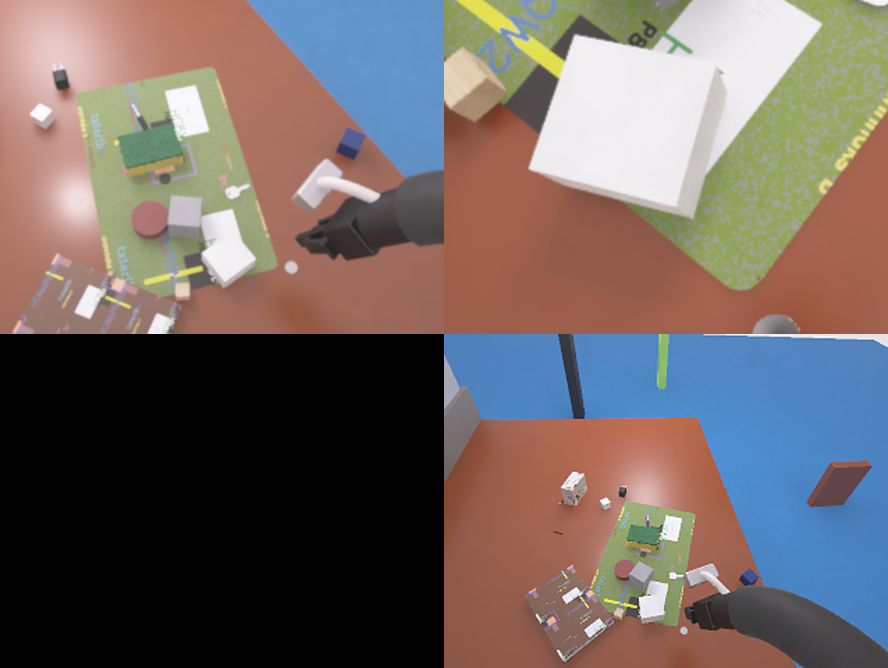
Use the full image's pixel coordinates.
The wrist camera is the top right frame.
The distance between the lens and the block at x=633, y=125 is 0.228 m.
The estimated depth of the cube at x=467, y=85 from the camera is 0.265 m.
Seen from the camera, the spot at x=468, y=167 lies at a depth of 0.282 m.
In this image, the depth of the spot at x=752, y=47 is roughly 0.261 m.
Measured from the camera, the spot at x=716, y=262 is 0.244 m away.
